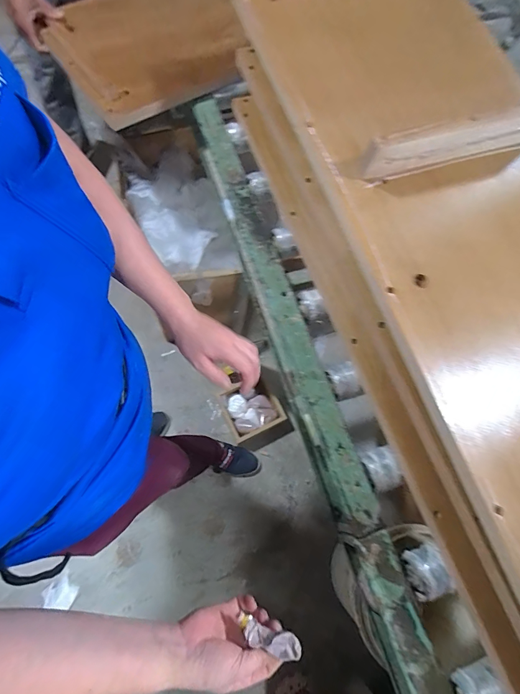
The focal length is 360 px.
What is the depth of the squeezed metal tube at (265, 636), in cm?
38.5
